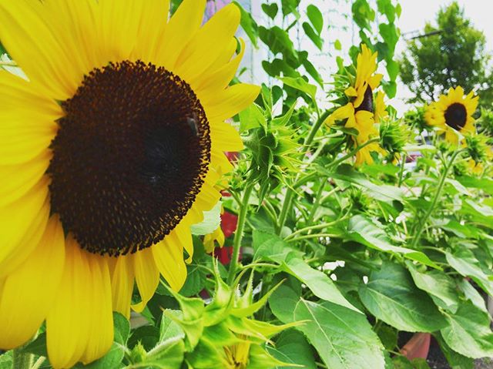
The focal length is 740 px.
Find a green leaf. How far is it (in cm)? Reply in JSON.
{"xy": [297, 267], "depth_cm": 60.4}
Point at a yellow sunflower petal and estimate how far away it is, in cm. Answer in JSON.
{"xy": [98, 311], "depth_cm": 43.3}
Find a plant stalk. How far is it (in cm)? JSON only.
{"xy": [297, 177], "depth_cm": 81.6}
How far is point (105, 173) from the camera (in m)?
0.429
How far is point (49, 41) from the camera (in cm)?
41.3
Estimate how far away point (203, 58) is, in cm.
47.3
